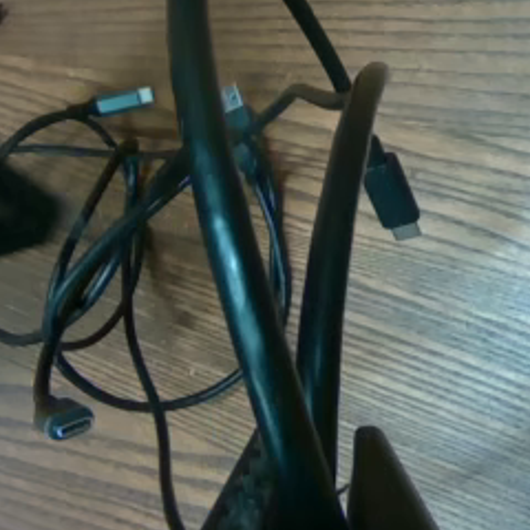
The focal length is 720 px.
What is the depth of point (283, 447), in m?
0.073
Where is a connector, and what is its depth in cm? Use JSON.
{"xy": [62, 418], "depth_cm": 33.9}
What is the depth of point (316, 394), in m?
0.083
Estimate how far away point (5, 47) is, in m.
0.418
